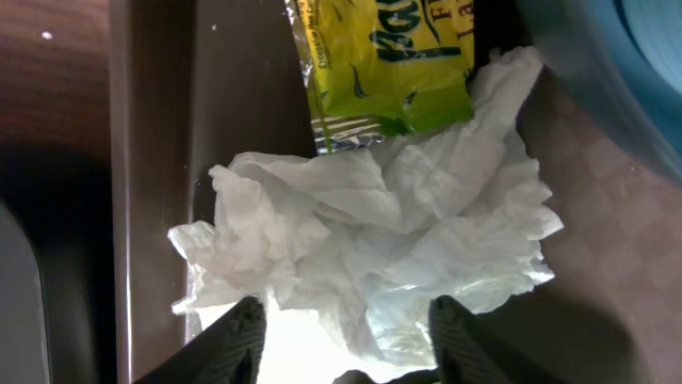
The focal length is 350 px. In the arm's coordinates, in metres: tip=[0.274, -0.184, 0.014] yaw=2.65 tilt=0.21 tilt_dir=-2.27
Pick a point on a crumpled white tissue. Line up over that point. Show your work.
Crumpled white tissue: at (384, 240)
Spot straight below the gripper: (340, 315)
Offset right in the image ≈ 0.012 m
Offset up in the image ≈ 0.021 m
Image right, in the arm's axes = (cos(yaw), sin(yaw)) = (cos(2.65), sin(2.65)) = (-0.882, 0.472)
Image up, in the arm's axes = (-sin(yaw), cos(yaw)) = (-0.472, -0.882)
Move = offset right × image right + offset up × image up = 0.012 × (-0.882, 0.472) + 0.021 × (-0.472, -0.882) = (-0.020, -0.013) m
Target = tip + move = (0.274, -0.184) + (-0.020, -0.013) = (0.254, -0.197) m
Distance to move = √((-0.020)² + (-0.013)²) = 0.024 m
Lined up before moving (within 0.02 m)? 0.024 ≥ 0.02, so no
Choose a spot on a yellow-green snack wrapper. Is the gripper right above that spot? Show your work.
Yellow-green snack wrapper: at (389, 58)
Spot straight below the gripper: (340, 315)
Offset right in the image ≈ 0.012 m
Offset up in the image ≈ 0.067 m
Image right, in the arm's axes = (cos(yaw), sin(yaw)) = (cos(2.65), sin(2.65)) = (-0.882, 0.472)
Image up, in the arm's axes = (-sin(yaw), cos(yaw)) = (-0.472, -0.882)
Move = offset right × image right + offset up × image up = 0.012 × (-0.882, 0.472) + 0.067 × (-0.472, -0.882) = (-0.042, -0.053) m
Target = tip + move = (0.274, -0.184) + (-0.042, -0.053) = (0.232, -0.237) m
Distance to move = √((-0.042)² + (-0.053)²) = 0.068 m
Lined up (within 0.02 m)? 0.068 ≥ 0.02, so no
